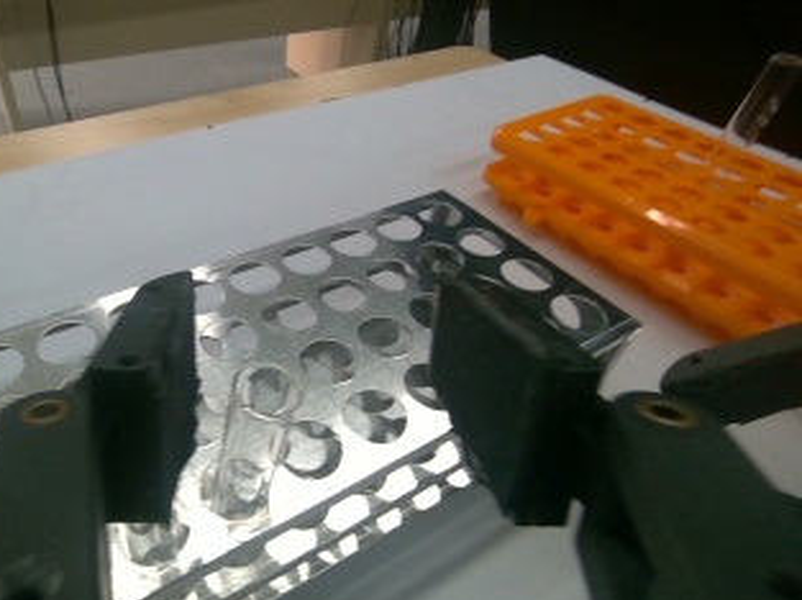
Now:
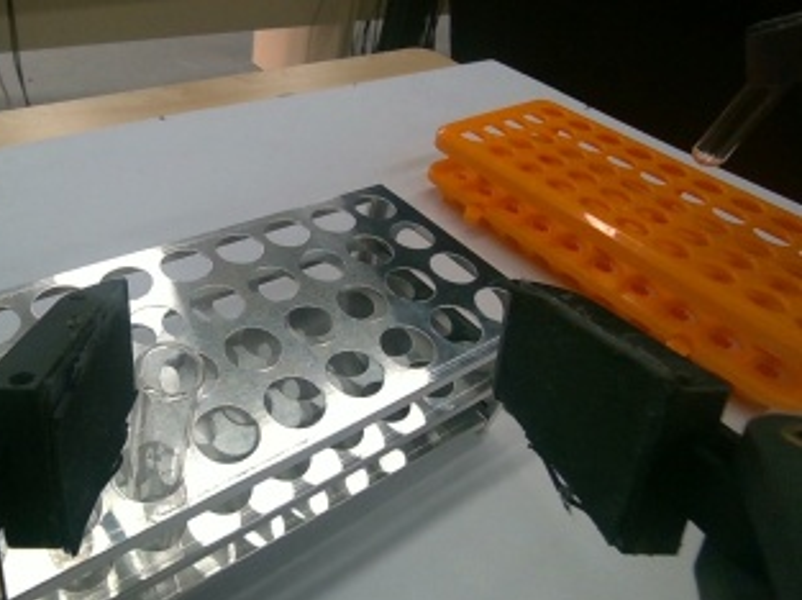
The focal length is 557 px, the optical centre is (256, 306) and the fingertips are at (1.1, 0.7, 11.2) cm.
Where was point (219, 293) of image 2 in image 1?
[283, 304]
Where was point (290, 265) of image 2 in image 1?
[359, 275]
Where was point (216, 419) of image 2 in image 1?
[292, 434]
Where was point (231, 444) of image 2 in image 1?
[305, 460]
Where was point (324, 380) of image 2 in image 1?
[403, 393]
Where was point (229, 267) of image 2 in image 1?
[297, 279]
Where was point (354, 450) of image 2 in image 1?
[428, 465]
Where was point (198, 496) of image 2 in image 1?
[282, 515]
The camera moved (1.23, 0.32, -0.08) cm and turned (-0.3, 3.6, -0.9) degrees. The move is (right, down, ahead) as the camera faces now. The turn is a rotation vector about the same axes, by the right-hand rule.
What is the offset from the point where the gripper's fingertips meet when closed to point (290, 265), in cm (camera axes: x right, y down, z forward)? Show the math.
Match in image 1: (359, 275)
Lens distortion: small
Without the rotation = (359, 275) rotated by (0.3, -3.6, 0.9) degrees = (324, 274)
Shift in x = 324 − 290 = 34 px
Pixels from centre = 324 − 256 = 68 px
Depth = (focal length × move right − pixels from centre × move ahead) / shift = (557 × 1.23 − 68 × (-0.08)) / 34 = (685.11 − (-5.44)) / 34 = 690.55 / 34 = 20.3 cm
Right of the camera = (x − centre x) × depth / focal length = (290 − 256) × 20.3 / 557 = 1.2 cm
Down from the camera = (y − centre y) × depth / focal length = (265 − 306) × 20.3 / 557 = -1.5 cm
From the fingertips = (right, down, depth) − fingertips = (1.2, -1.5, 20.3) − (1.1, 0.7, 11.2) = (0.1, -2.2, 9.1) cm
Is that point where the fingertips would close? no
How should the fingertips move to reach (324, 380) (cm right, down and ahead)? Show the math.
Match in image 1: (403, 393)
Lens distortion: small
Without the rotation = (403, 393) rotated by (0.3, -3.6, 0.9) degrees = (365, 391)
Shift in x = 365 − 324 = 41 px
Pixels from centre = 365 − 256 = 109 px
Depth = (focal length × move right − pixels from centre × move ahead) / shift = (557 × 1.23 − 109 × (-0.08)) / 41 = (685.11 − (-8.72)) / 41 = 693.83 / 41 = 16.9 cm
Right of the camera = (x − centre x) × depth / focal length = (324 − 256) × 16.9 / 557 = 2.1 cm
Down from the camera = (y − centre y) × depth / focal length = (380 − 306) × 16.9 / 557 = 2.2 cm
From the fingertips = (right, down, depth) − fingertips = (2.1, 2.2, 16.9) − (1.1, 0.7, 11.2) = (1.0, 1.5, 5.7) cm
Is that point where the fingertips would close? no
